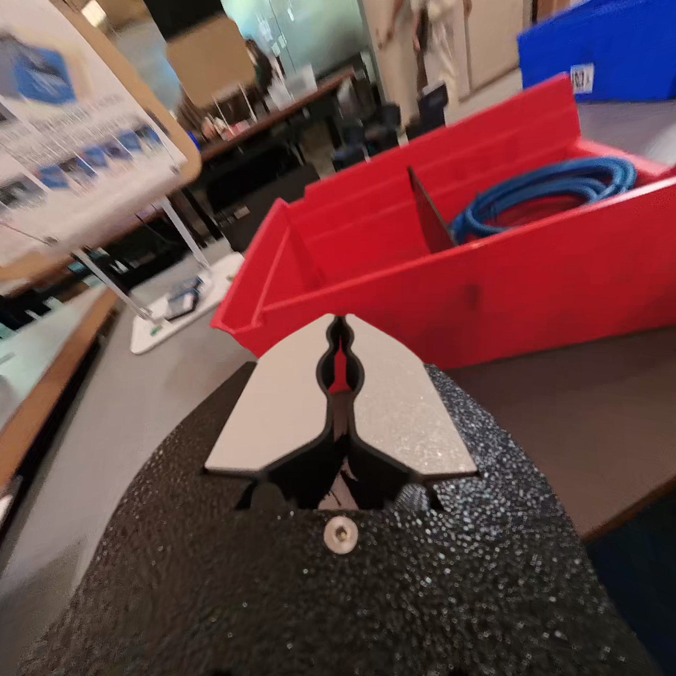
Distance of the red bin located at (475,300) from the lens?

14.8 centimetres, roughly.

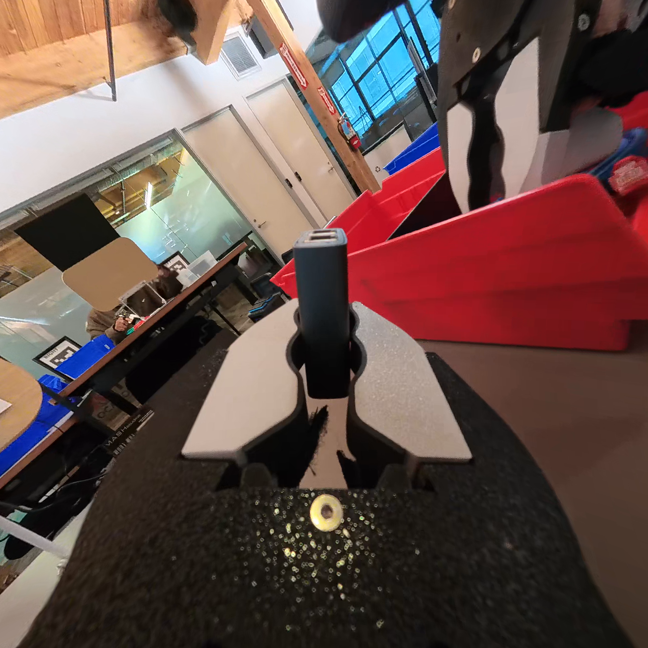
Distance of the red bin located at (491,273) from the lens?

14.2 centimetres, roughly.

